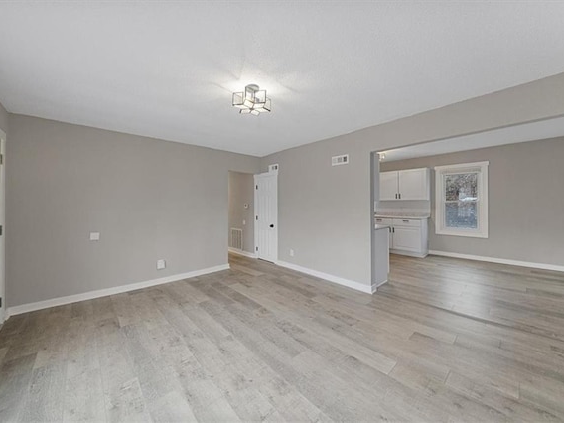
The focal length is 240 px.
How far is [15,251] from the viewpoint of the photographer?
298 centimetres

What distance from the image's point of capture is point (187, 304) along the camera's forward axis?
3.30 metres

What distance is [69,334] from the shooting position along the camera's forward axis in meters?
2.52

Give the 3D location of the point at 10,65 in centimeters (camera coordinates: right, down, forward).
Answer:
(-228, -123, 197)

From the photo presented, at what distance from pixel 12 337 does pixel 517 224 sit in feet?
27.4

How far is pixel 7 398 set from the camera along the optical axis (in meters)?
1.67

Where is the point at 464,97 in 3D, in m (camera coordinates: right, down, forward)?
(1.99, -1.25, 2.71)

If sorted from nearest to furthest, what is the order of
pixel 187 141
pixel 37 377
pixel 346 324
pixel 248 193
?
pixel 37 377
pixel 346 324
pixel 187 141
pixel 248 193

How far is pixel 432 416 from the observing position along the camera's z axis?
1.58 metres

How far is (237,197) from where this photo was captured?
6.66 m

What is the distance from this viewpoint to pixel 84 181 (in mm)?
3458

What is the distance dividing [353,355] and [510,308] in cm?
247

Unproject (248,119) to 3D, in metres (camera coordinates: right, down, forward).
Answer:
(-0.47, -1.28, 3.35)

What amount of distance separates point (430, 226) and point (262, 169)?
461 cm

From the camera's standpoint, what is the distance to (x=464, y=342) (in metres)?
2.44

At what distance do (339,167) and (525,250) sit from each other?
446cm

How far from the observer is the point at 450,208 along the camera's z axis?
20.4ft

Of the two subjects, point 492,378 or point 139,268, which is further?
point 139,268

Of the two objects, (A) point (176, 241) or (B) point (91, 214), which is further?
(A) point (176, 241)

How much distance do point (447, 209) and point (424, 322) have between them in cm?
446

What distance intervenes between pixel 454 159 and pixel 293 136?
172 inches

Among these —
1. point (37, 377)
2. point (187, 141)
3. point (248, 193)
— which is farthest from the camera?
point (248, 193)

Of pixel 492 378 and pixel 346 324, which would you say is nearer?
pixel 492 378
